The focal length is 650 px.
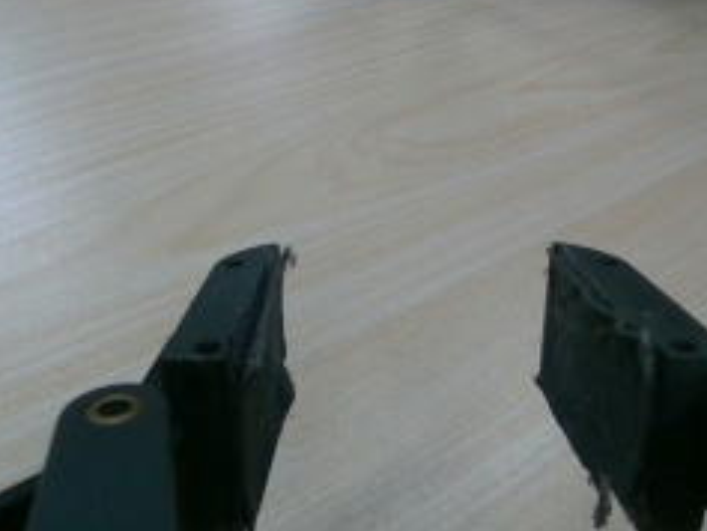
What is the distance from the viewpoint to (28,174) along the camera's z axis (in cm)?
20.6

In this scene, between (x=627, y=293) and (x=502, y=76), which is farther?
(x=502, y=76)

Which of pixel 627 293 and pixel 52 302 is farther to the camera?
pixel 52 302

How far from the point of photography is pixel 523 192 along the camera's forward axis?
0.699 ft

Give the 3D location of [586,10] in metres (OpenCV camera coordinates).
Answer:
(0.120, -0.132, 0.328)

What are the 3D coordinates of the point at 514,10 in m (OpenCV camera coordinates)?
(0.082, -0.129, 0.322)

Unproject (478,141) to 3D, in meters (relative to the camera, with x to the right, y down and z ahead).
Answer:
(0.045, -0.045, 0.233)

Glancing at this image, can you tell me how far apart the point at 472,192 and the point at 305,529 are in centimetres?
12.2

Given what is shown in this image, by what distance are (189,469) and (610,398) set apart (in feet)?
0.168

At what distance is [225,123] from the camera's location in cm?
23.2

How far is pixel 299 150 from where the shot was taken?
0.222 m

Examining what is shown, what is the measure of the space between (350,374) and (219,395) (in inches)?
3.44

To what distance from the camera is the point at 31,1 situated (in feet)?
0.977

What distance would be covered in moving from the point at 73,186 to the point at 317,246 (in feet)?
0.266

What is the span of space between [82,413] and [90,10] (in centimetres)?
27.9

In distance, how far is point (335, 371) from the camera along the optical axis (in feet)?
0.518

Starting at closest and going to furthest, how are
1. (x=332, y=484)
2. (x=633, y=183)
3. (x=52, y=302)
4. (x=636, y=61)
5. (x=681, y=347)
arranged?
(x=681, y=347) → (x=332, y=484) → (x=52, y=302) → (x=633, y=183) → (x=636, y=61)

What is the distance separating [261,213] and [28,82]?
0.120m

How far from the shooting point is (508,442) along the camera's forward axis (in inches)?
5.76

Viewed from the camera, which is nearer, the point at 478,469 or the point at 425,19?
the point at 478,469

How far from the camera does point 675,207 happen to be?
21.2 centimetres

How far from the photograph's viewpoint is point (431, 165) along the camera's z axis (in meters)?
0.221

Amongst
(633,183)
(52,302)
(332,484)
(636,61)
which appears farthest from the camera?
(636,61)
